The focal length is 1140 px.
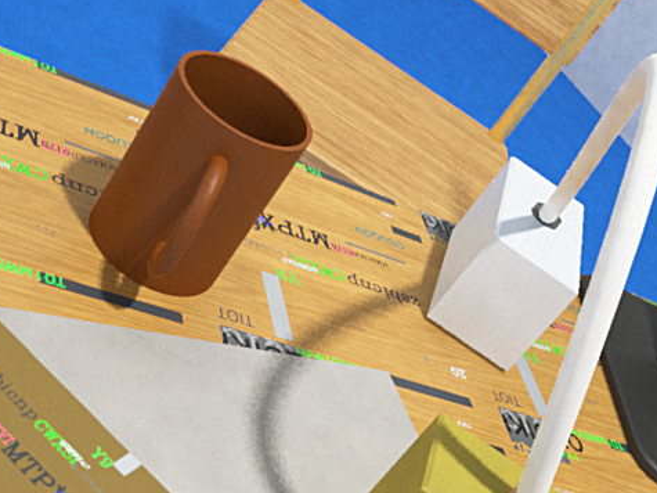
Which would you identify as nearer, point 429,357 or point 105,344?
point 105,344

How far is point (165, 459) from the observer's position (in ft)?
1.653

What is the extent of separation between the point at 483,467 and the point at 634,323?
0.442m

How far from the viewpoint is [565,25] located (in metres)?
1.670

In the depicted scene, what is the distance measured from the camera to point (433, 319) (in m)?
0.719

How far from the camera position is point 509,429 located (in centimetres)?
68.0

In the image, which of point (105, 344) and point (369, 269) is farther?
point (369, 269)

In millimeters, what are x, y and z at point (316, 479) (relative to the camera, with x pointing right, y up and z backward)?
(-6, -112, -548)

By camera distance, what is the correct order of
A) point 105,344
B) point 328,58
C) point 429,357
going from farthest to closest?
point 328,58 → point 429,357 → point 105,344

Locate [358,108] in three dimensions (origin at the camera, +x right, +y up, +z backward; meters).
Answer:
(0.042, 0.188, -1.563)

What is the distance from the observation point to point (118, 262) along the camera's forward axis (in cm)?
58.6

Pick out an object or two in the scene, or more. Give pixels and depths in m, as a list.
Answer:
- mug (192, 158): 0.550 m

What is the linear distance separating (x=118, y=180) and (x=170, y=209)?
0.125 ft

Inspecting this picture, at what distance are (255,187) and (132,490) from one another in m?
0.339

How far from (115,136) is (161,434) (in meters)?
0.230

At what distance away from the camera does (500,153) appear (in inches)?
68.26

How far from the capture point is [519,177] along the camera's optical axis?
77.1 centimetres

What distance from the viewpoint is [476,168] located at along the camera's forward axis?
1.637 metres
